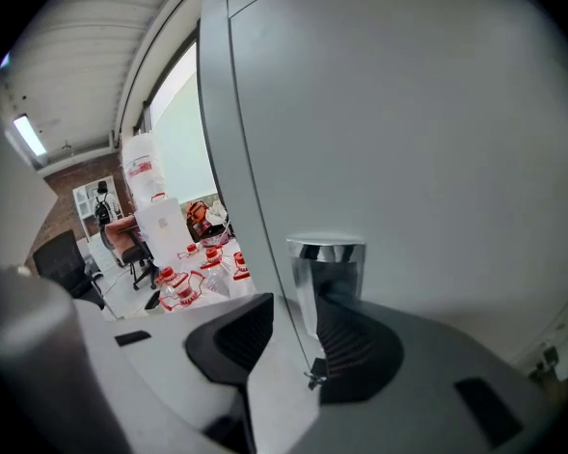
Estimate the distance between the camera and pixel (x=189, y=263). Report lengths in centimeters. No need to be exact.
Answer:
78
Say the depth of the chrome handle at (x=325, y=271). Report lengths in centimeters. No need to be exact.
Answer:
8
Please tell me the depth of pixel (x=184, y=113) as seen from the camera. Report lengths in centimeters. No need to be exact.
Answer:
116
What's the depth to pixel (x=259, y=245) in centimeters? No need to be exact.
Answer:
10
So how far away from us is pixel (x=234, y=112) in this picture in centimeters? No need to be exact.
Answer:
7
Checking: how far is pixel (x=256, y=243) from my camera right now in centimeters? No need to be exact.
Answer:
10
How much distance separates the camera from pixel (x=237, y=272) in centimeters? No need to be exact.
Answer:
59
Camera-to-pixel (x=311, y=298) range in centimeters? No need to be exact.
Answer:
10
